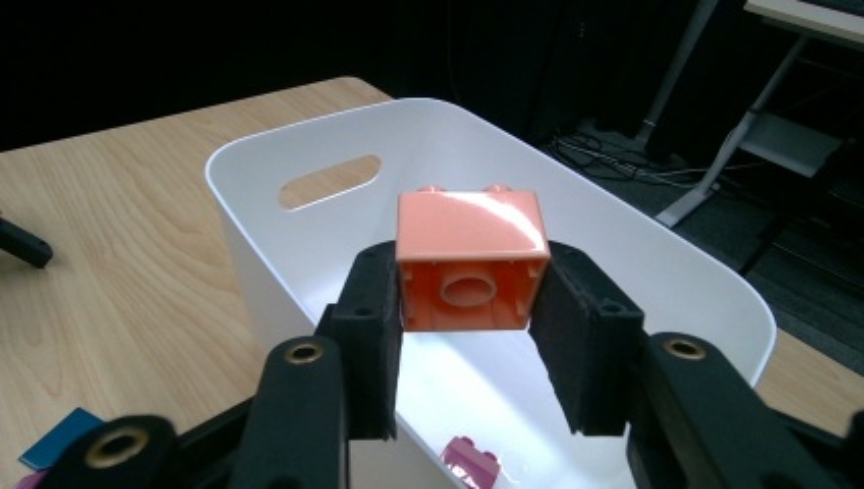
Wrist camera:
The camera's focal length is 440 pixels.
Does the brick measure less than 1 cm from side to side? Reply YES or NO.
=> NO
